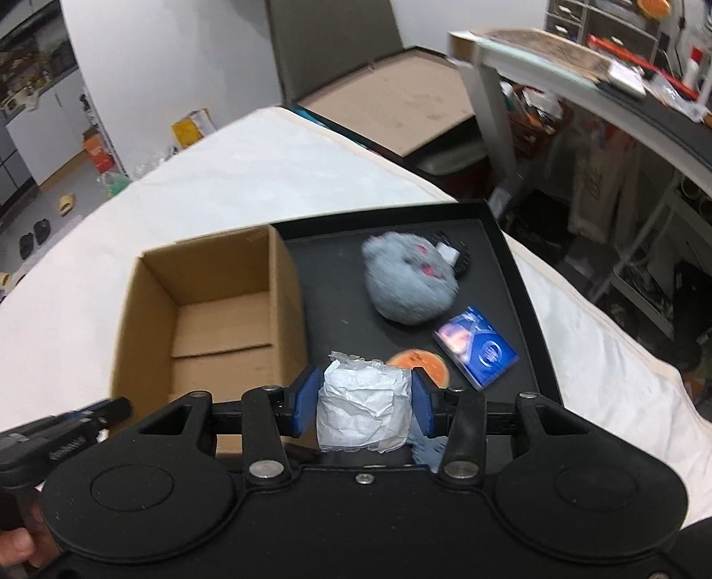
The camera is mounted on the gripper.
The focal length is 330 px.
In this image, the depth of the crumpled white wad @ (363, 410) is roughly 12.7 cm.
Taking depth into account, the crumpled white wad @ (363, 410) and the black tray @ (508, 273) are 29.5 cm apart.
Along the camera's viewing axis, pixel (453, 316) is 34.8 cm out.
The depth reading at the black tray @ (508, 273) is 36.0 cm.
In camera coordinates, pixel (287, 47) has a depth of 62.8 cm.
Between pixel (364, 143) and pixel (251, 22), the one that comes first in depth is pixel (364, 143).
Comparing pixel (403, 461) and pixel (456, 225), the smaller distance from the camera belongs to pixel (403, 461).
